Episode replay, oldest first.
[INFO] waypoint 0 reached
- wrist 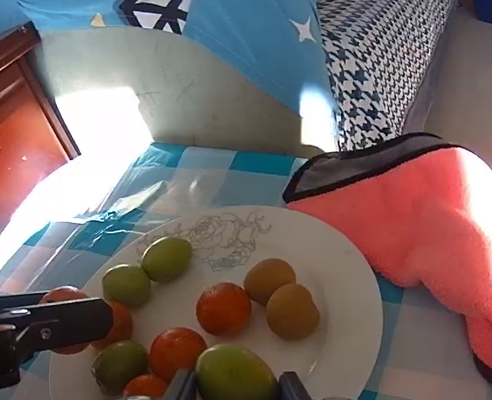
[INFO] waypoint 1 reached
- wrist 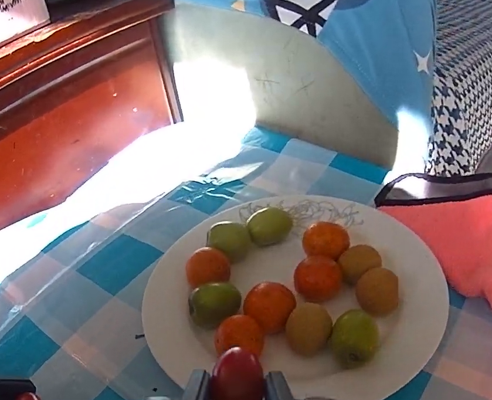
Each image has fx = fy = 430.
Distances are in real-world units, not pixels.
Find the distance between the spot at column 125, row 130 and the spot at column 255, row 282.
Approx. 294 mm
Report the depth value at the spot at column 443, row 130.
Approx. 457 mm
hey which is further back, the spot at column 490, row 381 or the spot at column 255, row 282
The spot at column 255, row 282
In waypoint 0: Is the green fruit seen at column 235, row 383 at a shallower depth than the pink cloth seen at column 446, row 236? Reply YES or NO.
YES
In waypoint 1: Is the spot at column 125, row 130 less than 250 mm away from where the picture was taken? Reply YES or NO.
NO
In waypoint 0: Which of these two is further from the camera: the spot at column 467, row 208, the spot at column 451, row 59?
The spot at column 451, row 59
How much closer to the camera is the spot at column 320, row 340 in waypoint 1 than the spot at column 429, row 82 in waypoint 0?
612 mm
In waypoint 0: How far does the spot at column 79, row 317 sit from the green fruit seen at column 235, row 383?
Approx. 69 mm
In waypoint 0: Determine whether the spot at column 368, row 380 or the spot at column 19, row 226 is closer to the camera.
The spot at column 368, row 380
